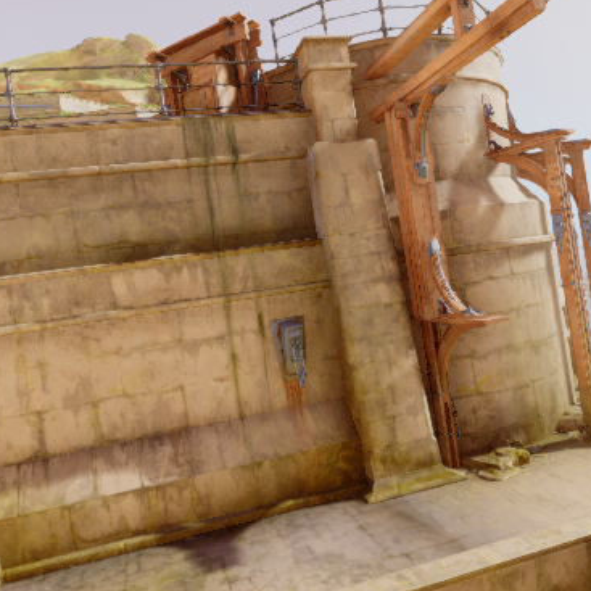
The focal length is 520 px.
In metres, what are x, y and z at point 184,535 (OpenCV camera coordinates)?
(-1.50, 3.19, 6.98)

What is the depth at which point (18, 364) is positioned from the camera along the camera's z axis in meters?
6.85

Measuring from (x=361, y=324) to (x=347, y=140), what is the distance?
2.91m

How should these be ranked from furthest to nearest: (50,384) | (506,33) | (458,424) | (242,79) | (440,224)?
(242,79) → (458,424) → (440,224) → (50,384) → (506,33)

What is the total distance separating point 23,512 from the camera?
651cm

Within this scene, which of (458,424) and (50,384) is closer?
(50,384)

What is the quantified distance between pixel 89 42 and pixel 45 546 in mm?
27378

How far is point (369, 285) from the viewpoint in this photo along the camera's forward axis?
7.96 metres

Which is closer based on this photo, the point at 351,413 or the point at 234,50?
the point at 351,413

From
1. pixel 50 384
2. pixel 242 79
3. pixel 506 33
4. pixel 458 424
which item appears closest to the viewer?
pixel 506 33

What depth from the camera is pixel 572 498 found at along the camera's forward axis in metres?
6.87

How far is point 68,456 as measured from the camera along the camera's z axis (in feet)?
23.0

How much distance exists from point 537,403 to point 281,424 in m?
4.40

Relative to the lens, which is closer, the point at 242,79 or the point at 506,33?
the point at 506,33

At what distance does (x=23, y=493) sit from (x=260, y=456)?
10.4 ft

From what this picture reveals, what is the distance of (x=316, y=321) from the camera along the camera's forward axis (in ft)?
26.6

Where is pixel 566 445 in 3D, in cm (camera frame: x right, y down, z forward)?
(428, 235, 862)

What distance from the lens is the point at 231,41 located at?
899cm

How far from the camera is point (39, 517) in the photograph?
6555 mm

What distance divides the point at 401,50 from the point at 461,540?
261 inches

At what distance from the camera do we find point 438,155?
8.85 meters

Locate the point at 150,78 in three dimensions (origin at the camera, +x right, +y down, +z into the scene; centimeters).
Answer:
(-749, -1124, 2560)

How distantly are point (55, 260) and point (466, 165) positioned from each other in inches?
271
